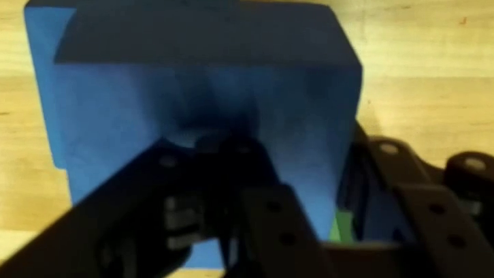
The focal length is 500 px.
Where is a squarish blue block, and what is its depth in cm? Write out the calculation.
Position in the image: (171, 66)
Edges: (52, 83), (352, 126)
Span in the image = sqrt((352 - 52)**2 + (126 - 83)**2) = 303 px
Actual span ~ 7.9 cm
Depth = focal length * actual span / span in the image = 500 * 7.9 / 303 = 13.0 cm
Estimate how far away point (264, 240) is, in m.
0.09
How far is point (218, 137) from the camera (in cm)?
13.2
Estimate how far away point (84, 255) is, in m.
0.09
